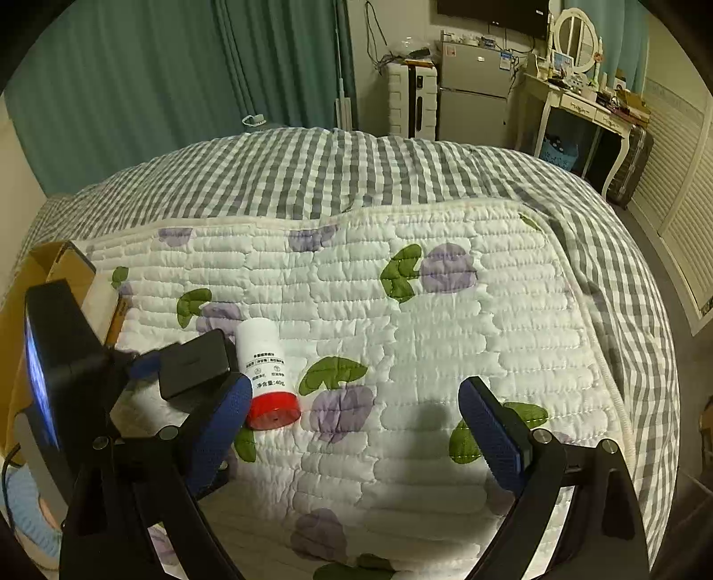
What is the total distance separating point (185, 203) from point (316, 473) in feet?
0.954

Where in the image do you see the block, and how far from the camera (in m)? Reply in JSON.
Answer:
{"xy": [194, 364], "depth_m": 0.173}

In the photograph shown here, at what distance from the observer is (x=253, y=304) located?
0.223 metres

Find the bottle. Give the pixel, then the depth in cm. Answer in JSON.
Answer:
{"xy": [267, 373], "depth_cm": 17.1}

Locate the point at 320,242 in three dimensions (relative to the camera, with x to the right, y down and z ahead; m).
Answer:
(-0.030, -0.047, 0.228)

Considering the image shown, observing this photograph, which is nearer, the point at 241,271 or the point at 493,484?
the point at 493,484

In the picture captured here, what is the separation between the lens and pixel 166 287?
0.220 meters

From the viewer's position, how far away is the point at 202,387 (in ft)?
0.550

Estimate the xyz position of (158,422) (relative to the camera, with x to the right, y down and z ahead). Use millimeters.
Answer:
(-167, 104, 171)

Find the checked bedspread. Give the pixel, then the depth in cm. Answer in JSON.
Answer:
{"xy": [356, 169], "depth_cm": 28.2}

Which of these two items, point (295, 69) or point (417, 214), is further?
point (295, 69)

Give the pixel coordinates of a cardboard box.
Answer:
[16,305]

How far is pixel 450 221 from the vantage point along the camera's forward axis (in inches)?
8.16

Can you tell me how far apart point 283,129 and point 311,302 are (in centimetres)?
28.8

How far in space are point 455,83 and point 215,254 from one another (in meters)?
1.559

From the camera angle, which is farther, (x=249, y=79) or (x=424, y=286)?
(x=249, y=79)

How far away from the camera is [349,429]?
15.4 cm

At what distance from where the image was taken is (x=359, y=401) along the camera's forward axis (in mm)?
163

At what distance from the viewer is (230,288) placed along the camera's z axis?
0.222m

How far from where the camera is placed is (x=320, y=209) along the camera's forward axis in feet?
0.817

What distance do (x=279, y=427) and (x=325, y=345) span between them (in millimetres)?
71
